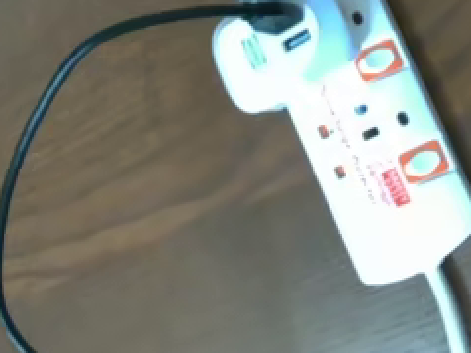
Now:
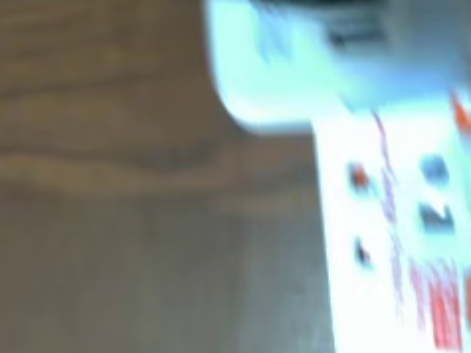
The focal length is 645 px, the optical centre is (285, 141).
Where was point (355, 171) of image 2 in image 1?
[321, 130]
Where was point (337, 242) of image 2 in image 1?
[323, 173]
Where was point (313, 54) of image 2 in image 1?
[277, 55]
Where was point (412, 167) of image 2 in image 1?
[350, 113]
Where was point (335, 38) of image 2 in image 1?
[285, 43]
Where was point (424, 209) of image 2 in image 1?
[363, 133]
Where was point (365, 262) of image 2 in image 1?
[343, 177]
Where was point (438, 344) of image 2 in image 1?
[397, 203]
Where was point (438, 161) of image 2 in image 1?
[361, 105]
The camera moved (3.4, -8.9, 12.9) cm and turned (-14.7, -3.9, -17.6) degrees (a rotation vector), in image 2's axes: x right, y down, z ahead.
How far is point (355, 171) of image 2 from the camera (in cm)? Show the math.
In image 1: (321, 130)
Lens distortion: small
Corrected for the turn = (321, 130) rotated by (14.7, 3.9, 17.6) degrees = (395, -19)
Parallax in y = -19 − 171 = -190 px
Pixels from centre = -19 − 141 = -160 px
Depth = (focal length × move down − pixels from centre × move ahead) ÷ parallax = (645 × (-8.9) − (-160) × 12.9) ÷ (-190) = (-5740.5 − (-2064)) ÷ (-190) = -3676.5 ÷ (-190) = 19.4 cm
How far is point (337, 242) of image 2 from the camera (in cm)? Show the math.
In image 1: (323, 173)
Lens distortion: small
Corrected for the turn = (323, 173) rotated by (14.7, 3.9, 17.6) degrees = (382, 25)
Parallax in y = 25 − 242 = -217 px
Pixels from centre = 25 − 141 = -116 px
Depth = (focal length × move down − pixels from centre × move ahead) ÷ parallax = (645 × (-8.9) − (-116) × 12.9) ÷ (-217) = (-5740.5 − (-1496.4)) ÷ (-217) = -4244.1 ÷ (-217) = 19.6 cm
